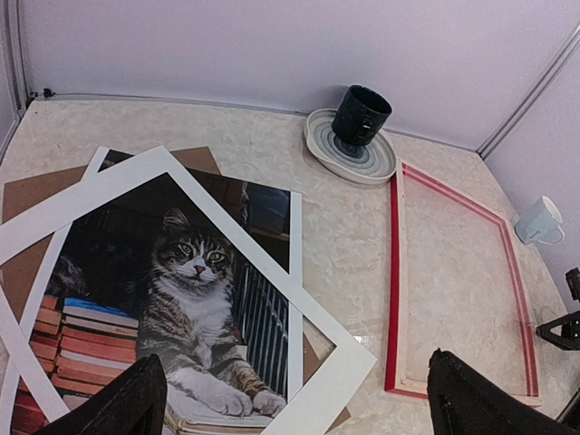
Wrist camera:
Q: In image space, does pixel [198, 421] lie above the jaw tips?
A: no
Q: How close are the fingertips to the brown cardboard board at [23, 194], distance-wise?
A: 405 mm
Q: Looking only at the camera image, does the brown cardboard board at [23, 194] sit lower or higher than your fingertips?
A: higher
